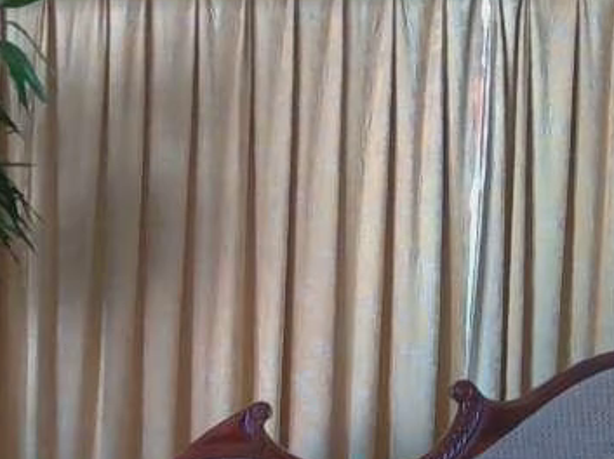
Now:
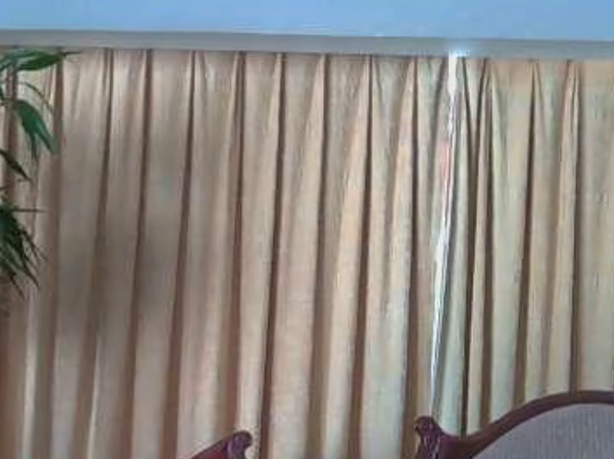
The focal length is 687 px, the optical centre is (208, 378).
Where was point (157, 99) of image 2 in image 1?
[159, 41]
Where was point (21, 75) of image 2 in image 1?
[10, 14]
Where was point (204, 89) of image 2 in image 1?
[210, 27]
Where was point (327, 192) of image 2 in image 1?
[348, 136]
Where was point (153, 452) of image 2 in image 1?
[166, 426]
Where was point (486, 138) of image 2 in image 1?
[524, 69]
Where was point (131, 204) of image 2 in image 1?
[134, 158]
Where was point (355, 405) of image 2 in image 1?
[383, 371]
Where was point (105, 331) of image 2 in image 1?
[110, 297]
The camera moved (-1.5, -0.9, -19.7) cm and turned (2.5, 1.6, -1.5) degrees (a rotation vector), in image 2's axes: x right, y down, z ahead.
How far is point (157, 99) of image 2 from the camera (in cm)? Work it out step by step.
In image 1: (159, 41)
Lens distortion: small
Corrected for the turn = (159, 41) rotated by (-2.5, -1.6, 1.5) degrees = (149, 75)
Parallax in y = 75 − 99 = -24 px
Pixels from centre = 75 − 378 = -303 px
Depth = (focal length × move down − pixels from centre × move ahead) ÷ parallax = (687 × (-0.9) − (-303) × (-19.7)) ÷ (-24) = (-618.3 − 5969.1) ÷ (-24) = -6587.4 ÷ (-24) = 274.5 cm
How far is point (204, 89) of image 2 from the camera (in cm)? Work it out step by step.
In image 1: (210, 27)
Lens distortion: small
Corrected for the turn = (210, 27) rotated by (-2.5, -1.6, 1.5) degrees = (200, 64)
Parallax in y = 64 − 89 = -25 px
Pixels from centre = 64 − 378 = -314 px
Depth = (focal length × move down − pixels from centre × move ahead) ÷ parallax = (687 × (-0.9) − (-314) × (-19.7)) ÷ (-25) = (-618.3 − 6185.8) ÷ (-25) = -6804.1 ÷ (-25) = 272.2 cm
